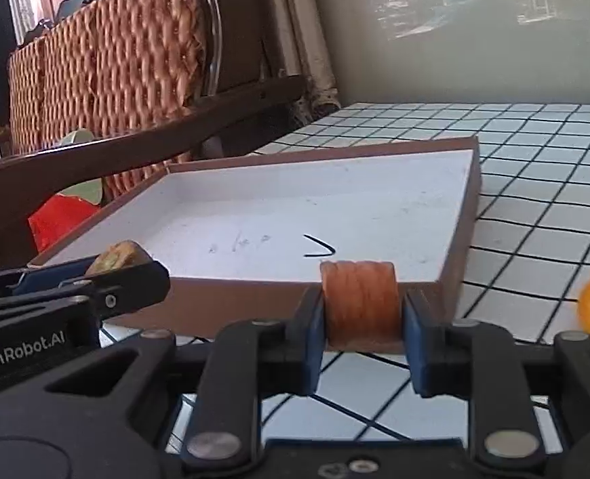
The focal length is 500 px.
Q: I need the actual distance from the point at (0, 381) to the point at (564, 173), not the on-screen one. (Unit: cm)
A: roughly 42.3 centimeters
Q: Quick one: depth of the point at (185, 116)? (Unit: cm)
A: It's about 66.6 centimeters away.
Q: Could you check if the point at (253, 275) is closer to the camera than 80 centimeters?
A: Yes
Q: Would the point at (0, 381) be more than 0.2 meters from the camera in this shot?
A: No
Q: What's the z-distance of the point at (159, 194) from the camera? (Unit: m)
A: I'd say 0.521 meters.
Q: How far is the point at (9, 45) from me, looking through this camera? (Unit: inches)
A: That's 75.4 inches.
